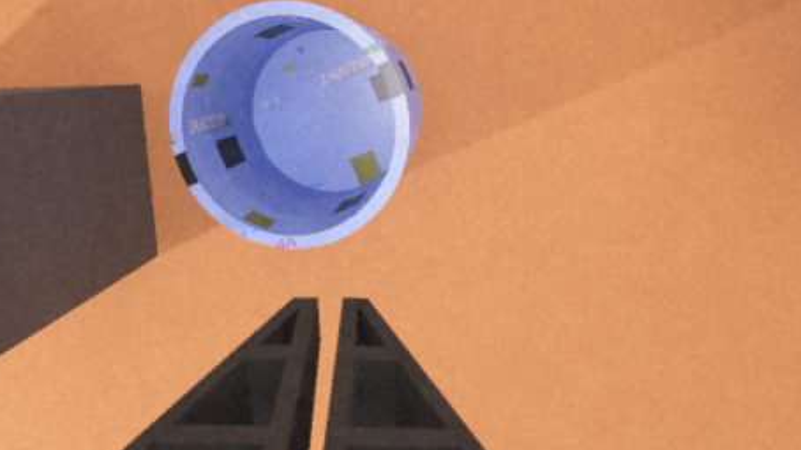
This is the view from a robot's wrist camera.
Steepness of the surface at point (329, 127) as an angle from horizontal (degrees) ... 0
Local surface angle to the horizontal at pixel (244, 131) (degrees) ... 89
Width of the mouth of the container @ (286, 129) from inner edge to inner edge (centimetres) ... 5.1
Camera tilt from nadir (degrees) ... 16
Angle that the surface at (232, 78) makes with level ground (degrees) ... 89
